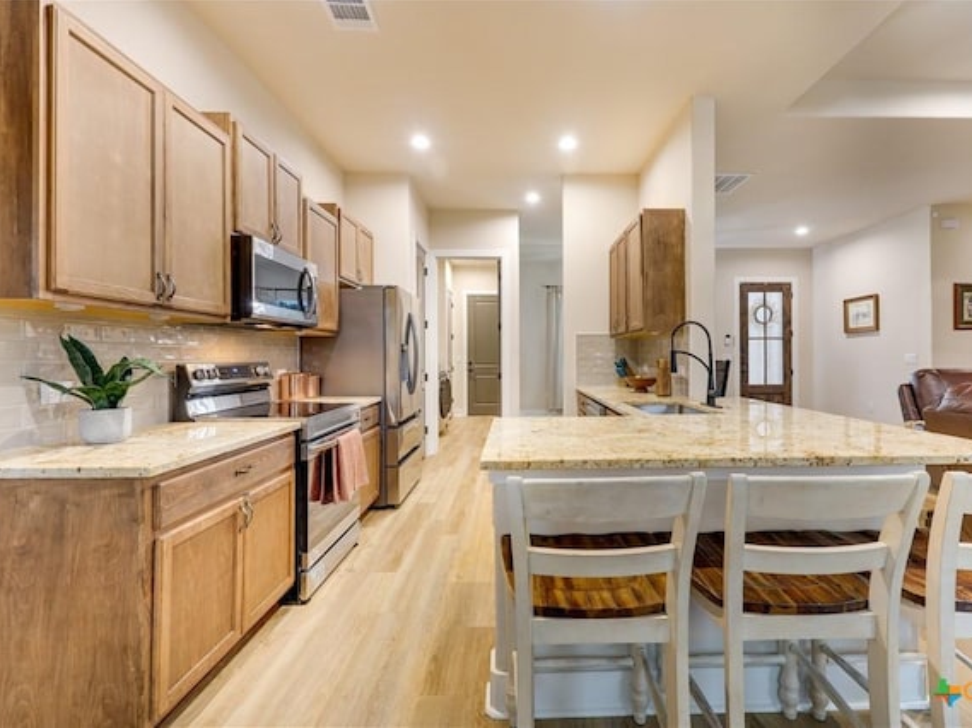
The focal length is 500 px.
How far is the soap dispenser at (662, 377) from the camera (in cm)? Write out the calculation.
Opposite edges: (662, 358), (662, 396)
Physical span ≈ 28.0 cm
Span in the image = 396 - 358 = 38 px
Distance from the camera = focal length × physical span / span in the image = 500 × 28.0 / 38 = 368.4 cm
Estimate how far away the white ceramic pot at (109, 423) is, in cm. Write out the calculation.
Opposite edges: (79, 425), (132, 425)
Physical span ≈ 17.9 cm
Span in the image = 132 - 79 = 53 px
Distance from the camera = focal length × physical span / span in the image = 500 × 17.9 / 53 = 168.9 cm
